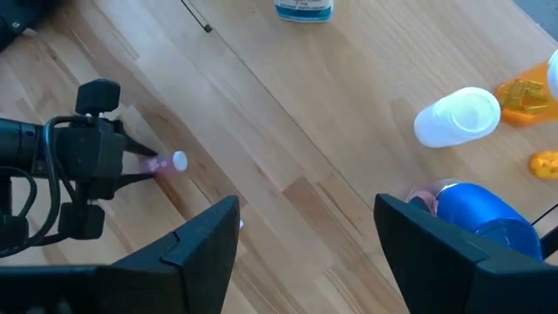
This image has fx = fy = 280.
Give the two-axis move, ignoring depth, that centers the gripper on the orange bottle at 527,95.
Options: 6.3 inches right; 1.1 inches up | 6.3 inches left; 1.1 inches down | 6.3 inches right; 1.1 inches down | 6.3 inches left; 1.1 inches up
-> 6.3 inches right; 1.1 inches up
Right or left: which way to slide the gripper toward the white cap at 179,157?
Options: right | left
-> left
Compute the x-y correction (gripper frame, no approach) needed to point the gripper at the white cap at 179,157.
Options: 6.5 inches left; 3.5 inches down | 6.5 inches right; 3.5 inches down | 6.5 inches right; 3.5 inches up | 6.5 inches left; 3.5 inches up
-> 6.5 inches left; 3.5 inches down
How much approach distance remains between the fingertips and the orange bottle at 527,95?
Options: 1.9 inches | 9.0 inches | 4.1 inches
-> 4.1 inches
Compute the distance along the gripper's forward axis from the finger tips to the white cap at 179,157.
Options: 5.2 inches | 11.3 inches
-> 11.3 inches
